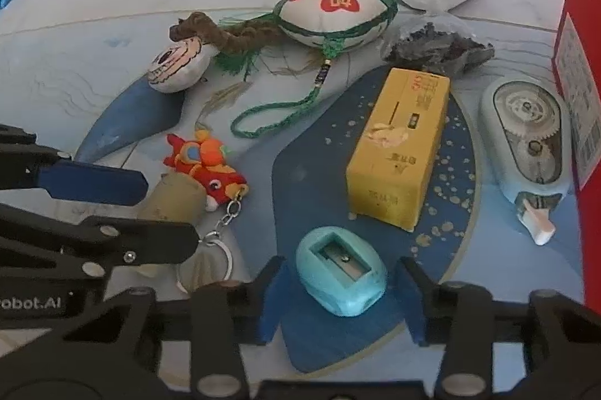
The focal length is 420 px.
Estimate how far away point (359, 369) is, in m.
0.15
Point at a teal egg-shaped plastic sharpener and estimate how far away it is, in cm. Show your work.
Location: (340, 271)
Endpoints: (305, 235), (374, 303)
Size in pixels = sqrt((374 - 305)**2 + (303 - 235)**2) = 97 px
Real size ~ 3.8 cm
Depth = focal length * real size / size in pixels = 420 * 3.8 / 97 = 16.5 cm
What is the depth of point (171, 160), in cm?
20.6
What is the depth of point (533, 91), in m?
0.21
